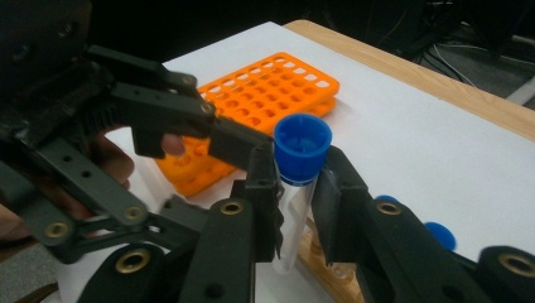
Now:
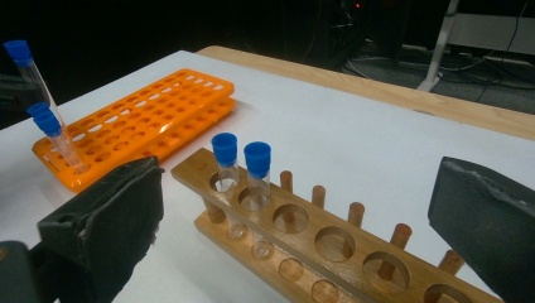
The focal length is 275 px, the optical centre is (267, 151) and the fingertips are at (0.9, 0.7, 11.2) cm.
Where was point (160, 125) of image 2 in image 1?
[261, 122]
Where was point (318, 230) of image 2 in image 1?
out of view
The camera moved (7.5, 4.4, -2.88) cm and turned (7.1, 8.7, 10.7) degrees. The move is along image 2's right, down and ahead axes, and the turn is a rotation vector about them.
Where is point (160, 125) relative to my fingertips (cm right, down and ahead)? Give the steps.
In image 1: (261, 122)
Lens distortion: small
Without the rotation = (261, 122) rotated by (-7.1, -8.7, -10.7) degrees = (217, 161)
Disparity in x = 217 - 160 = 57 px
Pixels from centre = 217 - 267 = -50 px
Depth = (focal length * move right - pixels from centre * move ahead) / disparity = (275 * 7.5 - (-50) * (-2.88)) / 57 = (2062.5 - 144) / 57 = 1918.5 / 57 = 33.7 cm
Right of the camera = (x - centre x) * depth / focal length = (160 - 267) * 33.7 / 275 = -13.1 cm
Down from the camera = (y - centre y) * depth / focal length = (125 - 151) * 33.7 / 275 = -3.2 cm
Offset = (right, down, depth) - fingertips = (-13.1, -3.2, 33.7) - (0.9, 0.7, 11.2) = (-14.0, -3.9, 22.5) cm
Is that point where the fingertips would close? no
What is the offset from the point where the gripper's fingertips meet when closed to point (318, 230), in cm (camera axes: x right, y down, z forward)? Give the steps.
In image 1: out of view, so can't triangulate
Depth by eye: about 16.5 cm
Right of the camera = (x - centre x) * depth / focal length = (318 - 267) * 16.5 / 275 = 3.1 cm
Down from the camera = (y - centre y) * depth / focal length = (230 - 151) * 16.5 / 275 = 4.7 cm
Offset = (right, down, depth) - fingertips = (3.1, 4.7, 16.5) - (0.9, 0.7, 11.2) = (2.2, 4.0, 5.3) cm
Is that point where the fingertips would close? no
